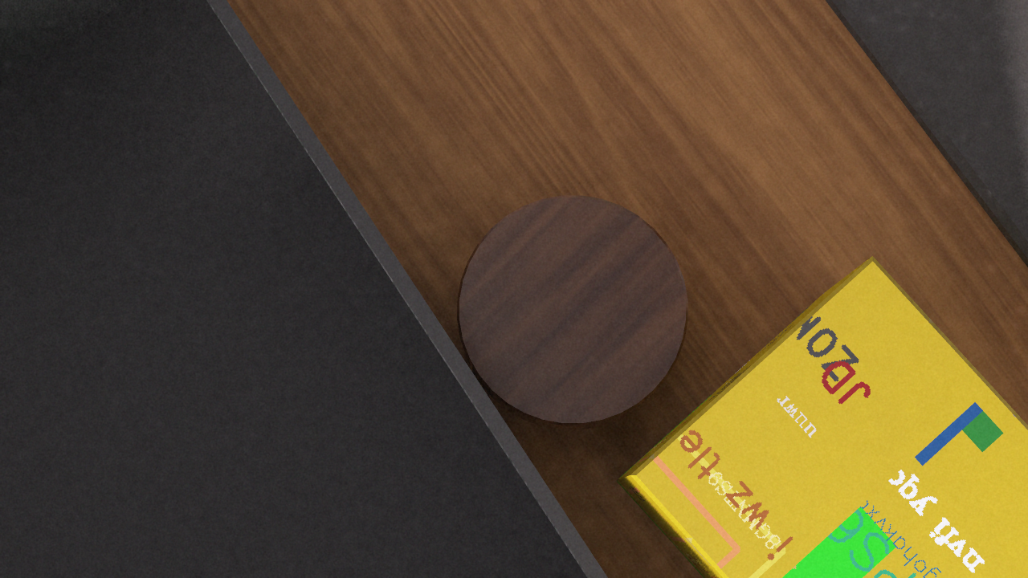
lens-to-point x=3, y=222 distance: 625 mm.
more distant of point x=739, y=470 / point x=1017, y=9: Point x=1017, y=9.
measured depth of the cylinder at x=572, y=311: 594 mm.
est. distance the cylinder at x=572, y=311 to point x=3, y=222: 134 mm.
